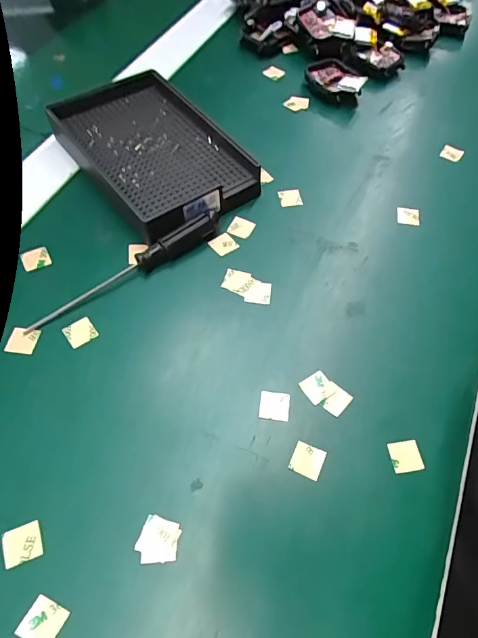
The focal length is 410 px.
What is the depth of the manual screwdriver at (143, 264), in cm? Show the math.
Opposite edges: (26, 334), (216, 215)
Real size across the view ≈ 13.4 cm
Apparent size = √((216 − 26)² + (334 − 215)²) = 224 px
Depth = focal length × real size / apparent size = 410 × 13.4 / 224 = 24.5 cm
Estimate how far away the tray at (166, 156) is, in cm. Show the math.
Opposite edges: (46, 107), (260, 194)
Real size across the view ≈ 16.2 cm
Apparent size = √((260 − 46)² + (194 − 107)²) = 231 px
Depth = focal length × real size / apparent size = 410 × 16.2 / 231 = 28.8 cm
